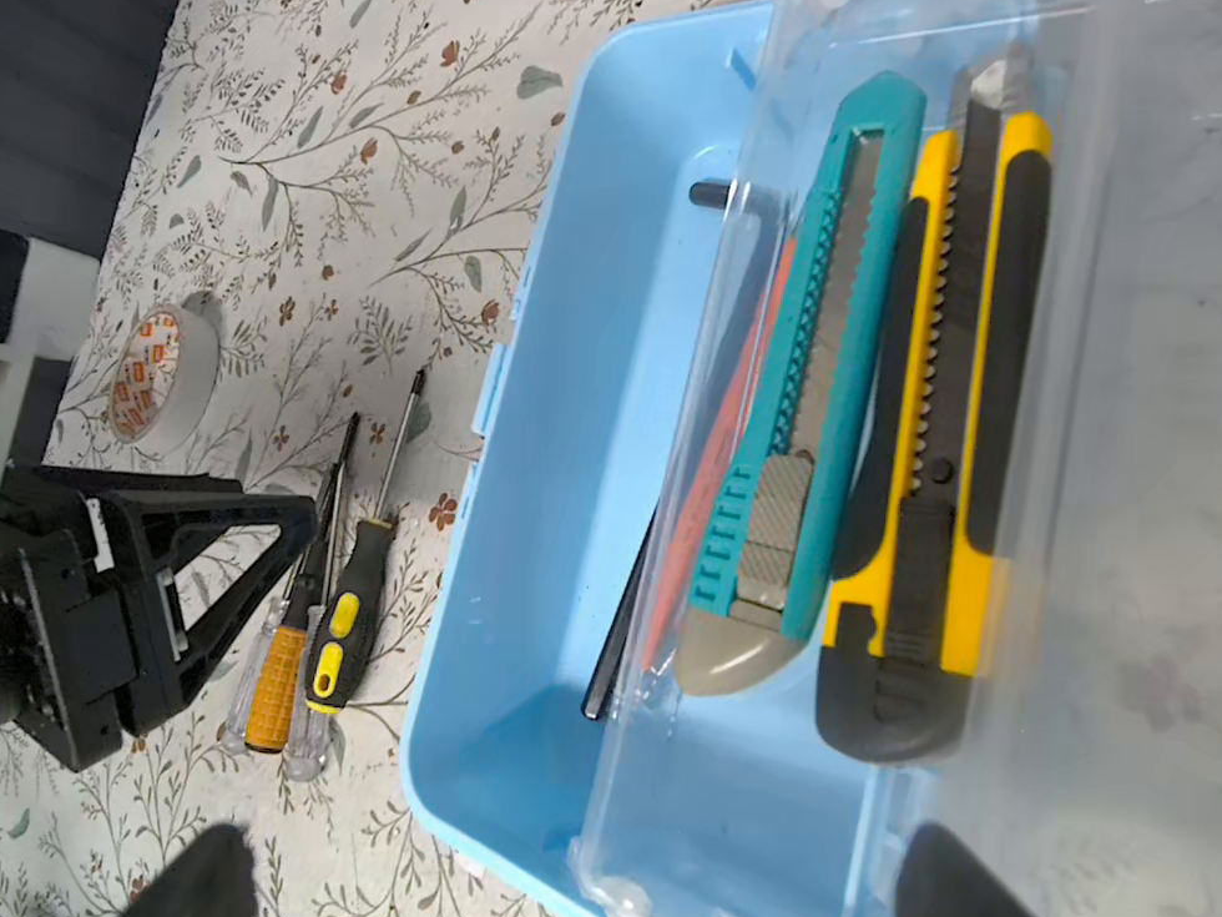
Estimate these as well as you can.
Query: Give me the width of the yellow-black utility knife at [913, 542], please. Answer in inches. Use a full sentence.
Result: The physical width of the yellow-black utility knife at [913, 542] comes out to 1.2in.
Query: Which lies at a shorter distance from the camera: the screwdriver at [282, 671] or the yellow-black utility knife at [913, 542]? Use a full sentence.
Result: In the comparison between the screwdriver at [282, 671] and the yellow-black utility knife at [913, 542], the closer to the camera is the yellow-black utility knife.
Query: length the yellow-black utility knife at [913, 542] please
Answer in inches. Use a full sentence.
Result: Along its longest axis, the yellow-black utility knife at [913, 542] measures 6.2in.
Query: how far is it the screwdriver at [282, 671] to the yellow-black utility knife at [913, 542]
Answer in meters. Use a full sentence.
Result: A string stretched from the screwdriver at [282, 671] to the yellow-black utility knife at [913, 542] would measure 0.329m.
